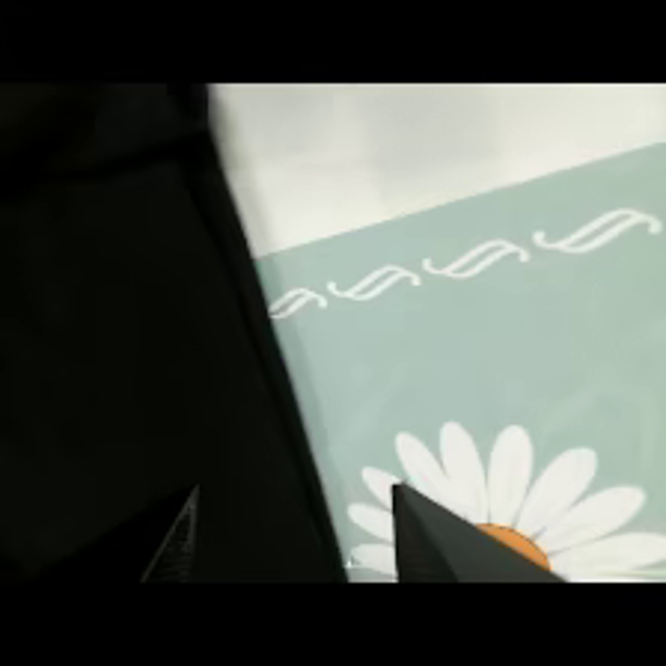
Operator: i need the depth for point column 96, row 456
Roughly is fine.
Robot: It's 32 cm away.
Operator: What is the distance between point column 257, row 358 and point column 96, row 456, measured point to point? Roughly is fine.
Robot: My estimate is 10 cm.
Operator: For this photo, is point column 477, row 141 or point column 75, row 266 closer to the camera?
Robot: Closer: point column 477, row 141
